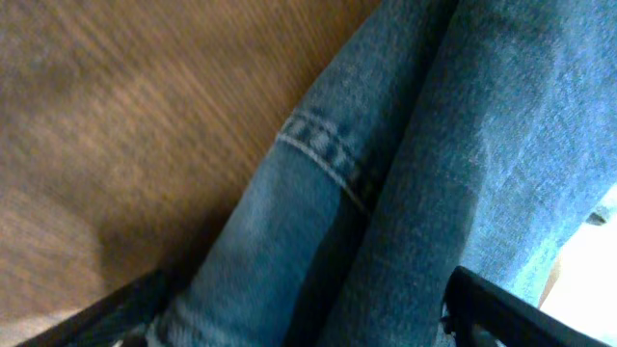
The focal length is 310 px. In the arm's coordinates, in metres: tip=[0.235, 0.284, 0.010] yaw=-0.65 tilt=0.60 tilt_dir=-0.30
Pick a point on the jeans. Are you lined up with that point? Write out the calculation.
Jeans: at (438, 168)
Spot straight below the gripper: (307, 285)
Offset right in the picture ~ 0.028 m
Offset up in the picture ~ 0.038 m
Picture right, in the arm's axes = (cos(yaw), sin(yaw)) = (cos(-0.65), sin(-0.65)) = (0.796, -0.605)
Picture up, in the arm's axes = (-sin(yaw), cos(yaw)) = (0.605, 0.796)
Move = offset right * picture right + offset up * picture up = 0.028 * (0.796, -0.605) + 0.038 * (0.605, 0.796) = (0.045, 0.013) m
Target = tip + move = (0.235, 0.284) + (0.045, 0.013) = (0.280, 0.297) m
Length of the move = sqrt(0.045**2 + 0.013**2) = 0.047 m
Lined up (within 0.02 m)? 0.047 >= 0.02, so no
